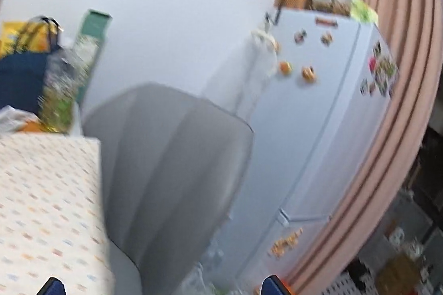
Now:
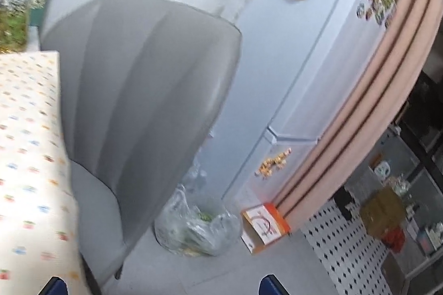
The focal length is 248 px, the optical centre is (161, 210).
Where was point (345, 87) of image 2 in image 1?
[353, 163]
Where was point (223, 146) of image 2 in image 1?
[240, 227]
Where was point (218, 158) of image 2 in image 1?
[235, 239]
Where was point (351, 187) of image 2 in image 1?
[366, 259]
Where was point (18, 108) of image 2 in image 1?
[69, 193]
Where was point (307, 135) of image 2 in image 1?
[318, 214]
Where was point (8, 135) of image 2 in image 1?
[63, 215]
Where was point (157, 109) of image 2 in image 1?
[179, 199]
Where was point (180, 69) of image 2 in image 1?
[200, 165]
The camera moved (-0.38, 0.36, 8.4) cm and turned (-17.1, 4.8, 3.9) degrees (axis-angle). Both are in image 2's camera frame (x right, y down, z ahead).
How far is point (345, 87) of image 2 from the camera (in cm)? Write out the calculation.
In image 1: (353, 163)
Lens distortion: too large to triangulate
Depth by eye ≈ 73.9 cm
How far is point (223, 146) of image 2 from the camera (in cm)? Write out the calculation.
In image 1: (240, 227)
Lens distortion: small
Without the rotation = (240, 227) rotated by (17.1, -4.8, -3.9) degrees = (218, 148)
Disparity in x = 218 - 223 = -5 px, too small to triangulate
Depth by eye ≈ 101.9 cm
